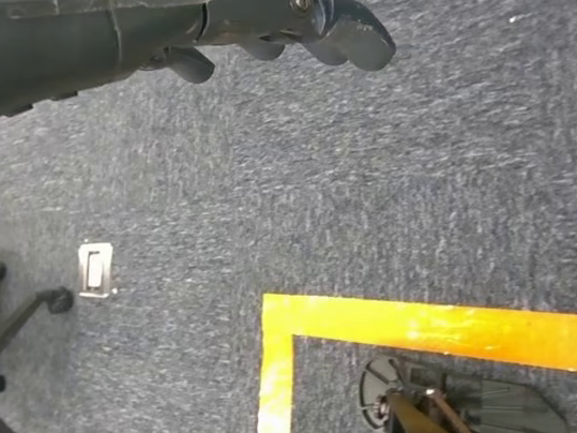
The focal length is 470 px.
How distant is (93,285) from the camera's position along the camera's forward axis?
1131 millimetres

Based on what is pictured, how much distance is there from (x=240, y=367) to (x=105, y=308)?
1.454 feet

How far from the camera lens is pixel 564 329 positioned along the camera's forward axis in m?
0.530

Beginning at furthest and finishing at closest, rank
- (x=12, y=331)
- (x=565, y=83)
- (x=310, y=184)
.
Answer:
(x=12, y=331) → (x=310, y=184) → (x=565, y=83)

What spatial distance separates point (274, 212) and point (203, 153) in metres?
0.223

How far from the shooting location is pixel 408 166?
0.659 meters

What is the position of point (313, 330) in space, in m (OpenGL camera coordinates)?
(0.038, -0.180, -0.740)

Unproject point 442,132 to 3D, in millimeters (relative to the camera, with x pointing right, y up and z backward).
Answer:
(209, 114, -633)

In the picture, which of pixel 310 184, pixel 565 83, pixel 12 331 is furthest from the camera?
pixel 12 331

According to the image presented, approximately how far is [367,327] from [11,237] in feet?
4.042

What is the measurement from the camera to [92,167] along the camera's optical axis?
1168mm

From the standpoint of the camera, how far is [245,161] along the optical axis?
33.55 inches

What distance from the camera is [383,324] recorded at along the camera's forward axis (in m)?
0.666

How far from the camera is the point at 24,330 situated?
4.378 feet

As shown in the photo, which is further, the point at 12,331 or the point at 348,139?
the point at 12,331

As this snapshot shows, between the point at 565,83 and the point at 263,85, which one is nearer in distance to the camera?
the point at 565,83

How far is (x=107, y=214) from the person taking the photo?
1115 millimetres

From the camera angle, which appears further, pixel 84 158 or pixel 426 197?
pixel 84 158

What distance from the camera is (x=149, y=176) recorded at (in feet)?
3.362

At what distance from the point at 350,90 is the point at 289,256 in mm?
285

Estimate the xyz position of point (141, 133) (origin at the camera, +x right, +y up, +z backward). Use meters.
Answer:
(-0.337, 0.191, -1.053)

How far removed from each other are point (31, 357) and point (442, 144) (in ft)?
4.105

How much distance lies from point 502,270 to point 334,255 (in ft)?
0.797
